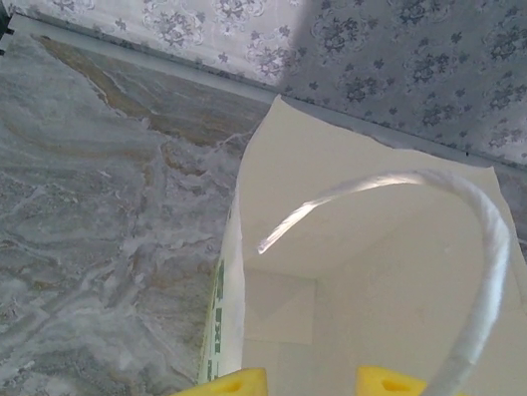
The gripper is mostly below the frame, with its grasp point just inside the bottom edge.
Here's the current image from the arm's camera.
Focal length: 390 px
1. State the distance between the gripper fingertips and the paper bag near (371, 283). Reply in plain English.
The distance from the fingertips to the paper bag is 223 mm.
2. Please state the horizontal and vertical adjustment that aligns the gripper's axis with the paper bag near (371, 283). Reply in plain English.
Aligning the claw with the paper bag near (371, 283) in the end effector's frame takes 50 mm to the right and 93 mm down.
